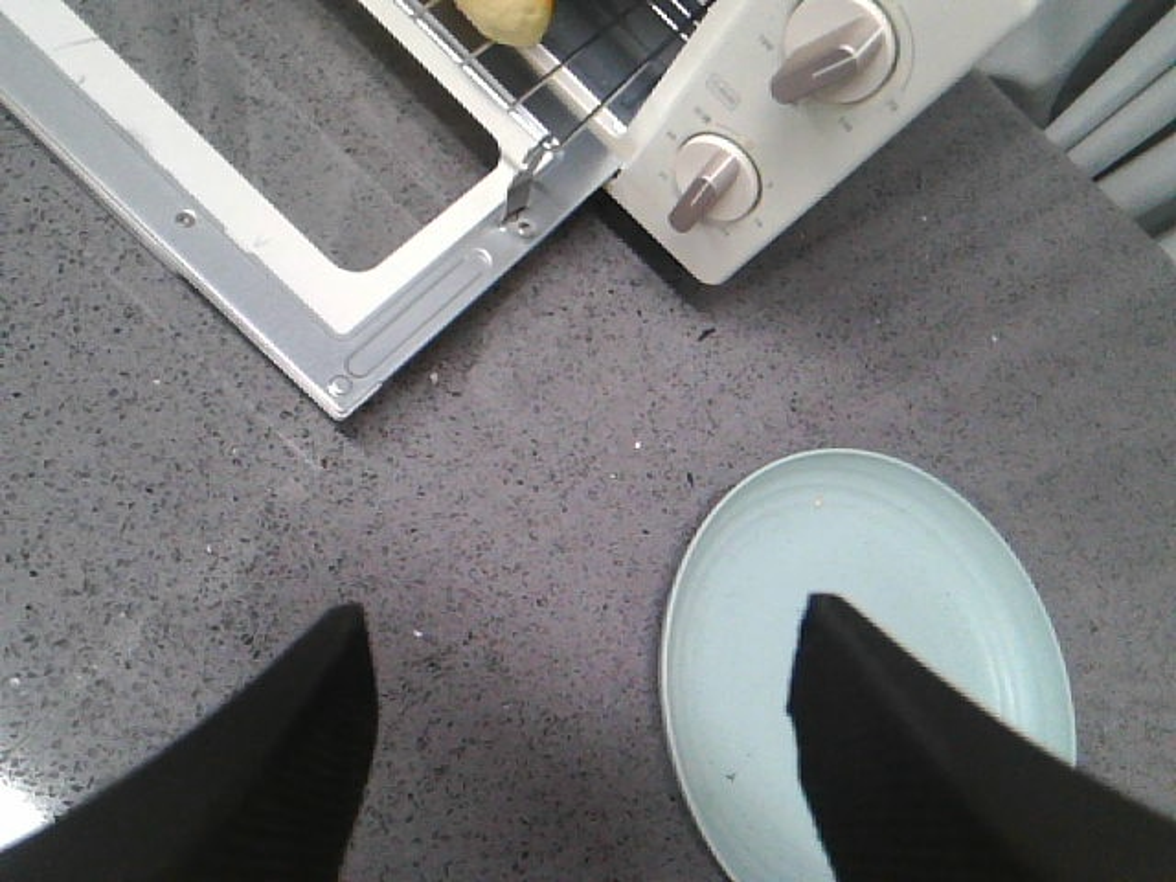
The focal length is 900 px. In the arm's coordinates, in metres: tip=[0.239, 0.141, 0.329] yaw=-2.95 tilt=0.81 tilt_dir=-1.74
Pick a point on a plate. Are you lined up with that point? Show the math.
Plate: at (855, 524)
Where the gripper would land if lowered vertically: (373, 753)
Error right in the picture ≈ 0.211 m
Error up in the picture ≈ 0.095 m
Picture right, in the arm's axes = (cos(yaw), sin(yaw)) = (cos(-2.95), sin(-2.95)) = (-0.982, -0.190)
Picture up, in the arm's axes = (-sin(yaw), cos(yaw)) = (0.190, -0.982)
Move = error right × picture right + error up × picture up = 0.211 × (-0.982, -0.190) + 0.095 × (0.190, -0.982) = (-0.189, -0.133) m
Target = tip + move = (0.239, 0.141) + (-0.189, -0.133) = (0.050, 0.008) m
Distance to move = √((-0.189)² + (-0.133)²) = 0.231 m
Lined up (within 0.02 m)? 0.231 ≥ 0.02, so no
